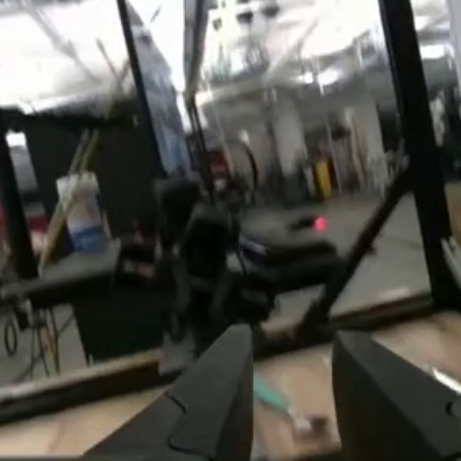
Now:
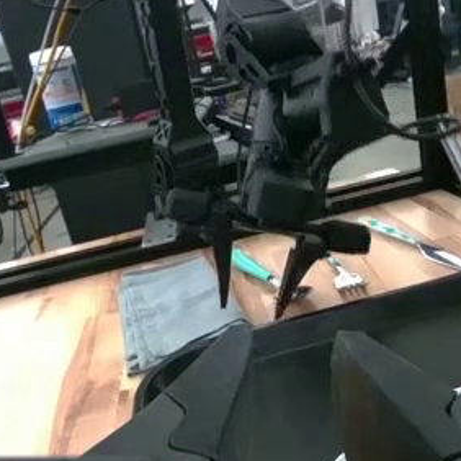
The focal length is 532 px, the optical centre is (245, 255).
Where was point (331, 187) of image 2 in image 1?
[344, 308]
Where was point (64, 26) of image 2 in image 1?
[91, 156]
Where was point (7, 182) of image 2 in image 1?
[28, 301]
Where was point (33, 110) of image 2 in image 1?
[58, 234]
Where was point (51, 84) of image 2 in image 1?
[75, 208]
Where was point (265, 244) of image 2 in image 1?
[281, 369]
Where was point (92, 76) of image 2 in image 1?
[113, 197]
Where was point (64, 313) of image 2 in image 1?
[78, 443]
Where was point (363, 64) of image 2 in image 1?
moved
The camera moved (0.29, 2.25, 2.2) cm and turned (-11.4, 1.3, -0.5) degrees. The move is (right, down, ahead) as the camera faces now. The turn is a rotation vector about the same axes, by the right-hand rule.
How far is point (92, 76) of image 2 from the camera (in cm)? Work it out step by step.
In image 1: (113, 197)
Lens distortion: small
Corrected for the turn = (113, 197) rotated by (11.4, -1.3, 0.5) degrees = (95, 84)
Disparity in y = 84 - 76 = 8 px, too small to triangulate
Depth by eye ≈ 128.7 cm
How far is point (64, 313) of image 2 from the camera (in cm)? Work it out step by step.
In image 1: (78, 443)
Lens distortion: small
Corrected for the turn = (78, 443) rotated by (11.4, -1.3, 0.5) degrees = (72, 330)
Disparity in y = 330 - 313 = 17 px
Pixels from centre = 330 - 255 = 75 px
Depth = (focal length · move down - pixels from centre · move ahead) / disparity = (532 · 2.25 - 75 · 2.2) / 17 = (1197 - 165) / 17 = 1032 / 17 = 60.7 cm
